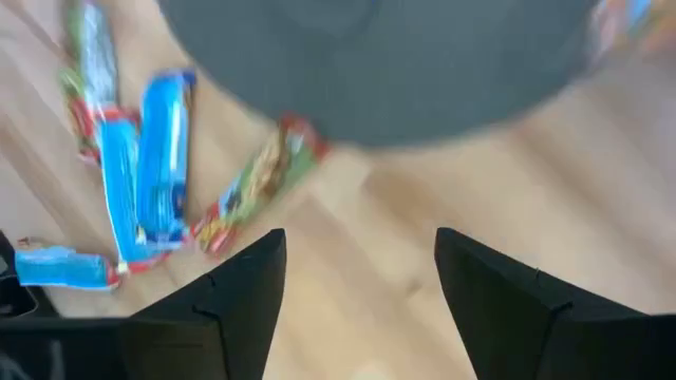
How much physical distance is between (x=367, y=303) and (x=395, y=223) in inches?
2.33

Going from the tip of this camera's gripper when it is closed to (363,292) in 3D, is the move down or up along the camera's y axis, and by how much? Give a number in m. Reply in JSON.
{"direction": "down", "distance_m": 0.052}

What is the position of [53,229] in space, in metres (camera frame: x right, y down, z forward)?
(-0.267, 0.038, 0.322)

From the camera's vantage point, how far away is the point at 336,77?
0.225 meters

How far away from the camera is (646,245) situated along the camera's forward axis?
18.2cm

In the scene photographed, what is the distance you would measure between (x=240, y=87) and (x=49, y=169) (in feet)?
0.711

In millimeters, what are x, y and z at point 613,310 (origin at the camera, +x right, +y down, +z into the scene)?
(47, 21, 58)

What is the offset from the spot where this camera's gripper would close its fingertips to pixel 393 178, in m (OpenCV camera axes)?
(0.026, -0.025, 0.111)

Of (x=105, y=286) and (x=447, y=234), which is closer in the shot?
(x=447, y=234)

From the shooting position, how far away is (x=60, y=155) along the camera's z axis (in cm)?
31.0

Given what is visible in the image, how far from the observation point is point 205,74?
25.6cm

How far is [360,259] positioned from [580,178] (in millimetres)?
137

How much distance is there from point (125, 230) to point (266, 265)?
0.226 metres

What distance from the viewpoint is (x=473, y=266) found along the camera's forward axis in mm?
81

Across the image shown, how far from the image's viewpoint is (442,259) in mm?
101

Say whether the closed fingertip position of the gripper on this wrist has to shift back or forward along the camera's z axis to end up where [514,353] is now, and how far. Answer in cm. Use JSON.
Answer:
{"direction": "back", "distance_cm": 4.1}

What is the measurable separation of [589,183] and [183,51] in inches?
11.21

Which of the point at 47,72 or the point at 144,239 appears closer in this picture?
the point at 144,239

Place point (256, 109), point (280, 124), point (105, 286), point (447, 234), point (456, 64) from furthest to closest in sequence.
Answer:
point (105, 286), point (256, 109), point (280, 124), point (456, 64), point (447, 234)

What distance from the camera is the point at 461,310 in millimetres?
90

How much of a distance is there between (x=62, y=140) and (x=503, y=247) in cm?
37.0

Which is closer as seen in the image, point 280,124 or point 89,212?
point 280,124

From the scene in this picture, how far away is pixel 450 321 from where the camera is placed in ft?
0.713

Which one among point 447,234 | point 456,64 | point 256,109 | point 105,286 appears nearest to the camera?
point 447,234

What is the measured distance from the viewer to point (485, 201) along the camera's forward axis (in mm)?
205

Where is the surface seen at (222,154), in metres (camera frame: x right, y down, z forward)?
(-0.086, -0.026, 0.258)

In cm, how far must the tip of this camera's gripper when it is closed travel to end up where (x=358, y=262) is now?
12.8
